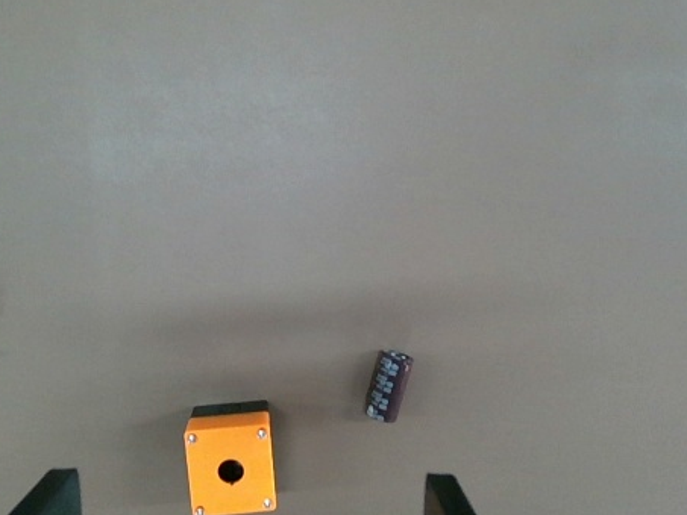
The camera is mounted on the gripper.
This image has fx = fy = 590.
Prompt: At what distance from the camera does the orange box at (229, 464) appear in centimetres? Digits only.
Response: 50

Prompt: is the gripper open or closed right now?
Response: the gripper is open, with its two fingers spread apart.

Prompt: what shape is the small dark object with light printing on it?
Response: a cylinder

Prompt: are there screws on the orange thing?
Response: yes, near its corners

